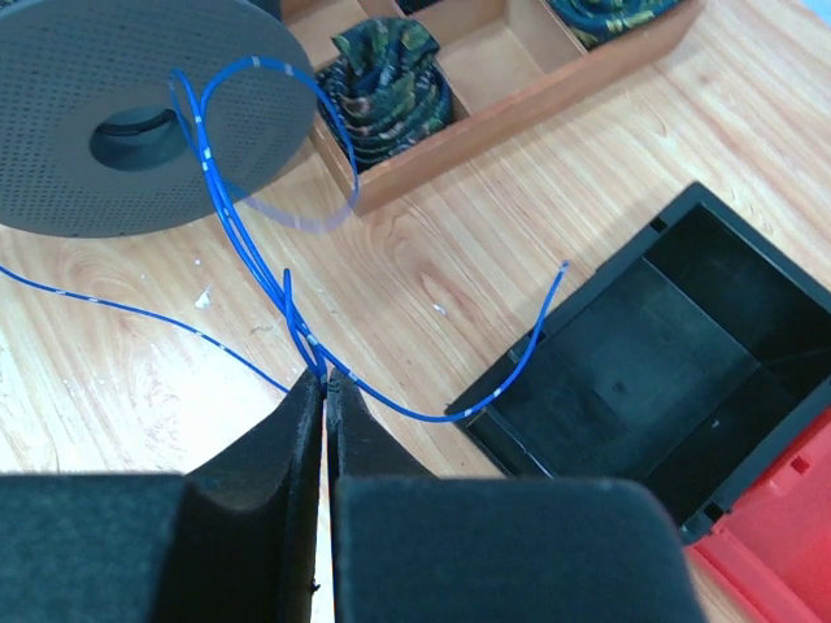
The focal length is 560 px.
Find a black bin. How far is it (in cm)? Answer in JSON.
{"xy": [703, 349], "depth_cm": 34.8}
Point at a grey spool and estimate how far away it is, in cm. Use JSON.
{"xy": [48, 68], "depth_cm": 23.4}
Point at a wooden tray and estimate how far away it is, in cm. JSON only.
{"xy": [520, 68], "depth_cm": 40.5}
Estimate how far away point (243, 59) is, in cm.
27.0
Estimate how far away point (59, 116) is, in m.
0.261
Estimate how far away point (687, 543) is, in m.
0.256
